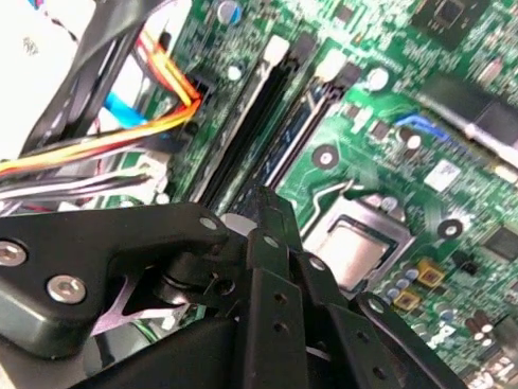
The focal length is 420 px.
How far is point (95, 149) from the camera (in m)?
0.143
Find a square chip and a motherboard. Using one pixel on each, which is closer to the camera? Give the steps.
Square chip: at (504, 243), depth ≈ 20.8 cm
Motherboard: at (408, 116), depth ≈ 16.6 cm
Compare the depths: 16.6 < 20.8
Answer: motherboard
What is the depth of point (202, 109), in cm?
17.7
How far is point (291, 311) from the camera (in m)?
0.093
